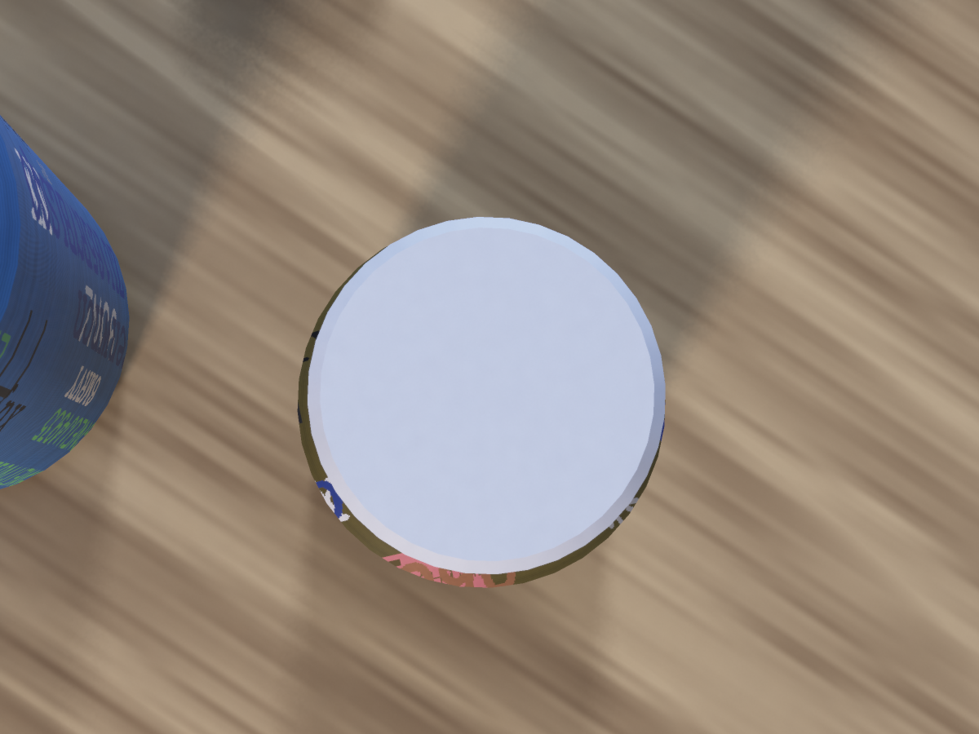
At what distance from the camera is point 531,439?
307 mm

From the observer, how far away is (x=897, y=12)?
1.384 ft

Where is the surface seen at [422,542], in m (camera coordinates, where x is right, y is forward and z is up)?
(-0.010, 0.305, -0.027)

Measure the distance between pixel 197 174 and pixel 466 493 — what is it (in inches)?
5.27

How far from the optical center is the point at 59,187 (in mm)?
346

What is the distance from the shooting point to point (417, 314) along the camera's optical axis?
308 millimetres

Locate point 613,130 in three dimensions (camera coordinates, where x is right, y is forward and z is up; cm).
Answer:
(2.6, 41.7, 4.9)

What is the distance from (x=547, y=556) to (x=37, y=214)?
3.67 inches

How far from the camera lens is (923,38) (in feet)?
1.383

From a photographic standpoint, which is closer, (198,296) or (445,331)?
(445,331)

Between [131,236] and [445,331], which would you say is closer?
[445,331]

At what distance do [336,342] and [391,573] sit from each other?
0.110 meters

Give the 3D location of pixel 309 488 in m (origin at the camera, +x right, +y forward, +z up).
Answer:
(-0.037, 0.407, -0.025)

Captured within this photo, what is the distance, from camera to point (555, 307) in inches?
12.16

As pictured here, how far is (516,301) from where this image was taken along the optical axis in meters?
0.309

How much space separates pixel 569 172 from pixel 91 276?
4.29 inches

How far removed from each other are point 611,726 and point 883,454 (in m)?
0.079

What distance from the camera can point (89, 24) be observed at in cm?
41.4

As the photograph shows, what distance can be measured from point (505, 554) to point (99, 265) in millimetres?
107

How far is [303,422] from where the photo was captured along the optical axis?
12.79 inches
